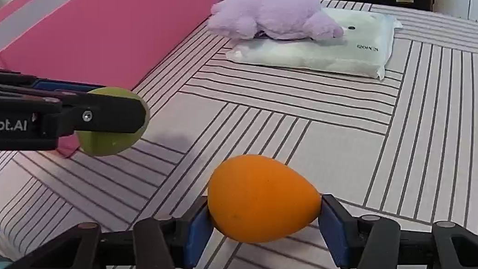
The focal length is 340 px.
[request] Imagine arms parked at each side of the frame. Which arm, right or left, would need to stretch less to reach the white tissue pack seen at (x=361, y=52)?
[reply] right
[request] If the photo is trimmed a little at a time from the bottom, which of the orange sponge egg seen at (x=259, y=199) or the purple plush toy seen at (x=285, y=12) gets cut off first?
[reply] the orange sponge egg
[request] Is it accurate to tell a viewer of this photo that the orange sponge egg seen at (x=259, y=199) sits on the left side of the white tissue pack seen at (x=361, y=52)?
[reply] yes
